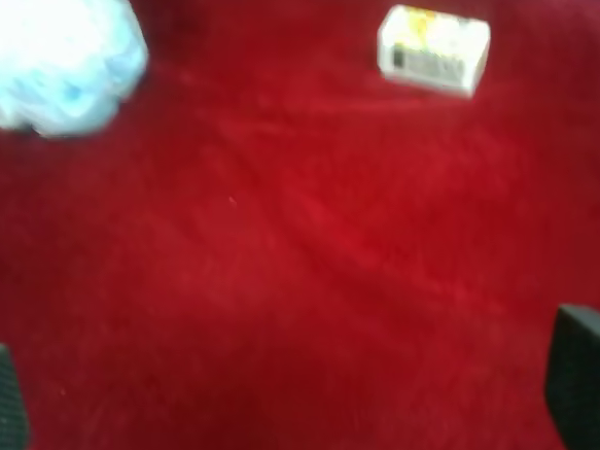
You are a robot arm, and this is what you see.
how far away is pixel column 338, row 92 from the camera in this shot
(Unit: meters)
~0.554 m
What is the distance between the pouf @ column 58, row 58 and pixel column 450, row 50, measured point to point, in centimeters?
~30.4 cm
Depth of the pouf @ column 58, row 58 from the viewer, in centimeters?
~46.6 cm
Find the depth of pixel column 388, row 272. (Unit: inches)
~17.3 in
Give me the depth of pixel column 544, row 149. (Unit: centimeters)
~49.6 cm
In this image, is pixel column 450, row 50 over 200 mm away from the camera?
yes
